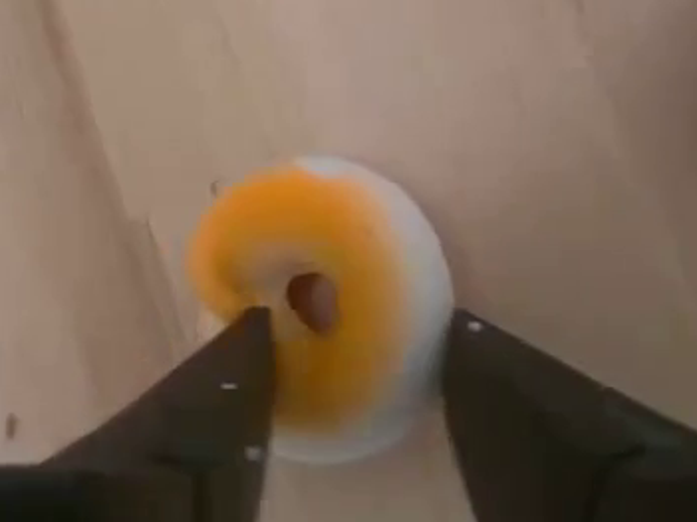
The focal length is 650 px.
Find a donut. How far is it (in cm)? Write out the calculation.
Pixel: (314, 249)
Opposite edges: (270, 169), (400, 437)
Apparent size = sqrt((400 - 270)^2 + (437 - 169)^2) = 298 px
True size: about 4.8 cm
Distance from the camera = focal length * true size / apparent size = 650 * 4.8 / 298 = 10.5 cm
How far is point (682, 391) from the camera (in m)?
0.10
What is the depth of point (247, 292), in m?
0.11
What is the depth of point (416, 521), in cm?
11.0
